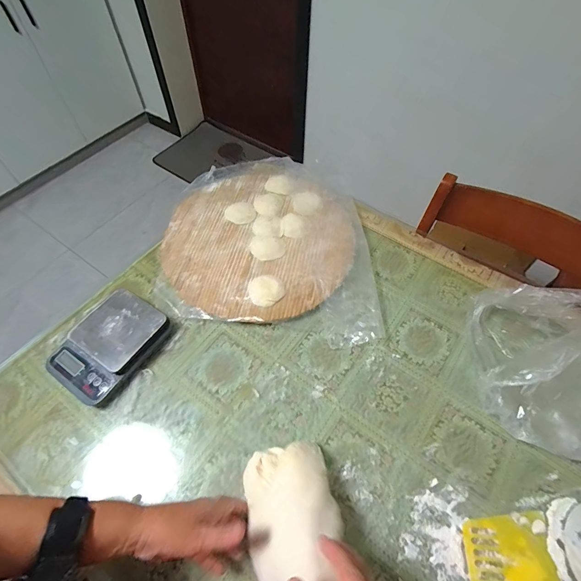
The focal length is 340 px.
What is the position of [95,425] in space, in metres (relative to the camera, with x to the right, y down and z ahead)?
(-0.308, 0.214, 0.537)

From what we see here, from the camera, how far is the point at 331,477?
0.498 m

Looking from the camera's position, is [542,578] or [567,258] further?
[567,258]

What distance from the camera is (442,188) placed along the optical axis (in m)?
0.711

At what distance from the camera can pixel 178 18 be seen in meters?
1.797

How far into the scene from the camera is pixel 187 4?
177.2cm

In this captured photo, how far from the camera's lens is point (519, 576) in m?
0.436

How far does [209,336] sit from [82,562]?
13.65 inches

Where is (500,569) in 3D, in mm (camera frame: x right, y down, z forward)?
(270, 358, 437)

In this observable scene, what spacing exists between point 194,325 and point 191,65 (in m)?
1.935

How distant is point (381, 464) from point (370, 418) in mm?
66

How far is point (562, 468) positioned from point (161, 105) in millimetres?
2487

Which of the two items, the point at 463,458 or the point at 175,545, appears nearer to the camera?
the point at 175,545

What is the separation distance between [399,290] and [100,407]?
571 millimetres

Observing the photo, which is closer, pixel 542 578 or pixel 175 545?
pixel 175 545

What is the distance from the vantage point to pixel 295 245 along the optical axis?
0.708m

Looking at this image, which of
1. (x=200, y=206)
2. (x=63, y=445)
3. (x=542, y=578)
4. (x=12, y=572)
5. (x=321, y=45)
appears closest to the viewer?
(x=12, y=572)

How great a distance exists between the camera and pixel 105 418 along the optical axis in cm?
54.3

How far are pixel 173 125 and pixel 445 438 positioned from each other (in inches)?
89.57

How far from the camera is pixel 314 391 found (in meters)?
0.564

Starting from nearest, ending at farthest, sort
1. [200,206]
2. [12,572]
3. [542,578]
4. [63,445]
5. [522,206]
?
[12,572]
[542,578]
[63,445]
[522,206]
[200,206]

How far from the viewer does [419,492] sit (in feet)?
1.599

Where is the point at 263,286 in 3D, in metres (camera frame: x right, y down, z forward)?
(-0.050, -0.007, 0.643)
